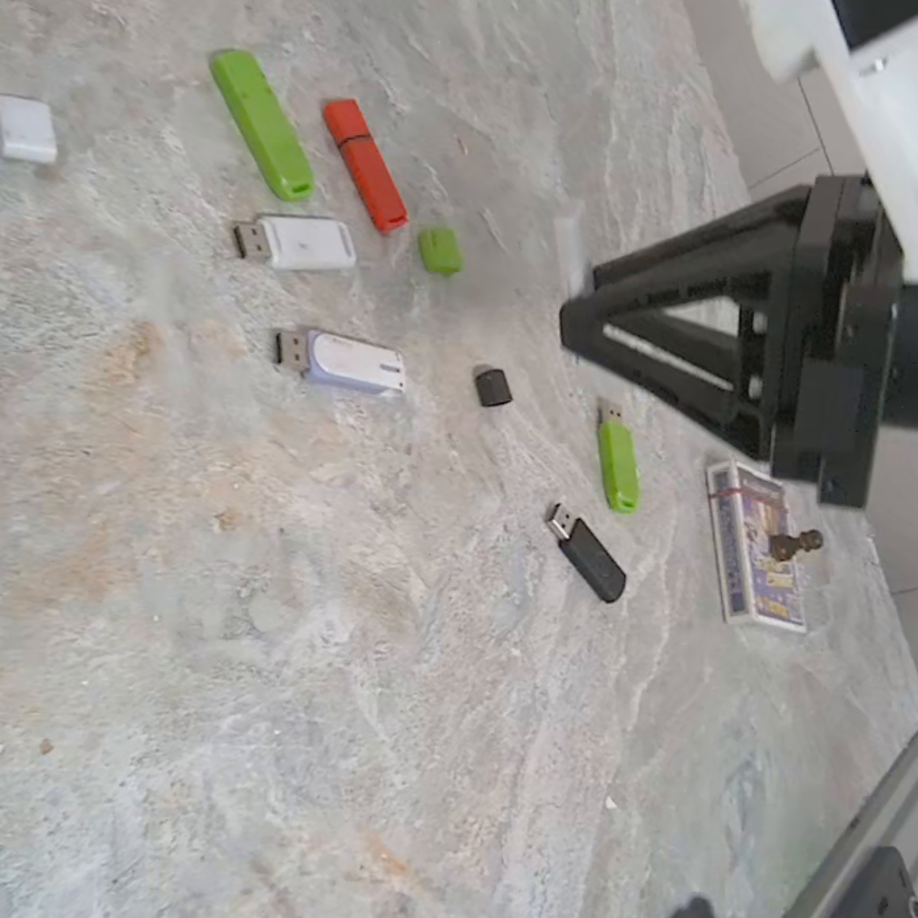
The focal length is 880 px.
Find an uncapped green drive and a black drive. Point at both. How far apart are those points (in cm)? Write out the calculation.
Uncapped green drive: at (619, 460), depth ~ 44.3 cm
Black drive: at (590, 557), depth ~ 40.6 cm
Gap across the image ~ 4.7 cm
Depth gap = 44.3 - 40.6 = 3.7 cm
Straight-line distance = sqrt(gap across the image**2 + depth gap**2) = sqrt(4.7**2 + 3.7**2) = 6.0 cm
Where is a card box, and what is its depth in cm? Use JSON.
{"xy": [753, 544], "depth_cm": 49.6}
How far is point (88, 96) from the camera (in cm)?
29.7
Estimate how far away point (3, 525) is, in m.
0.24
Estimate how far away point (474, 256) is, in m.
0.42
